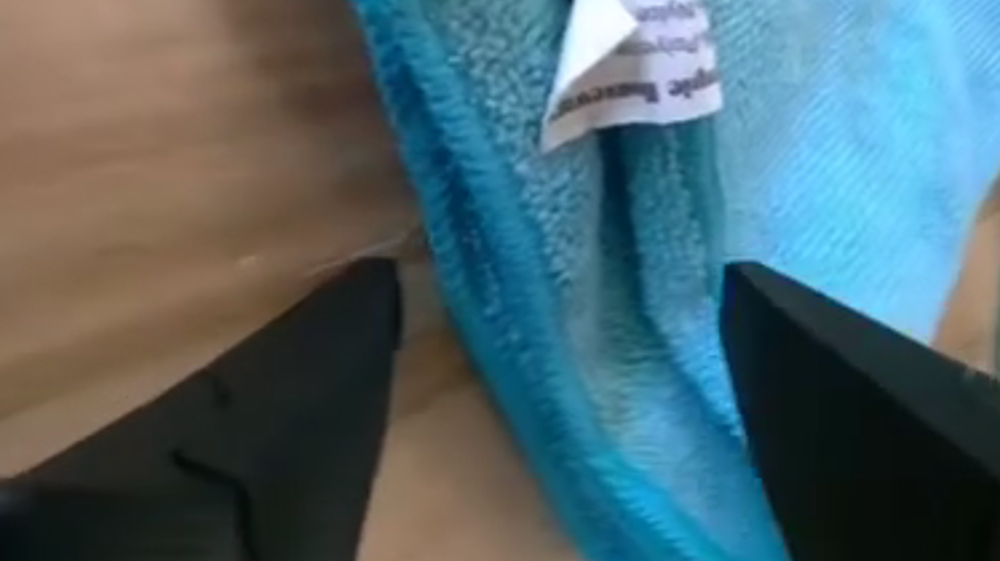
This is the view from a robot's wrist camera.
> how far forward along the tool axis is the white label at pixel (635,76) relative to the finger tips
No need to be exact. Answer in a sentence.
Moving straight along its axis, the tool tip reaches the level of the white label at pixel (635,76) after 22 mm.
> I'm the arm. In my wrist camera, how far is the white label at pixel (635,76) above or below where I'm pointing? No need to be exact. Answer in a sentence.
Relative to where the jaws point in the wrist view, the white label at pixel (635,76) is 24 mm up.
> left or right of the jaws: the white label at pixel (635,76)
Answer in a sentence.
The white label at pixel (635,76) lies to the gripper's right.
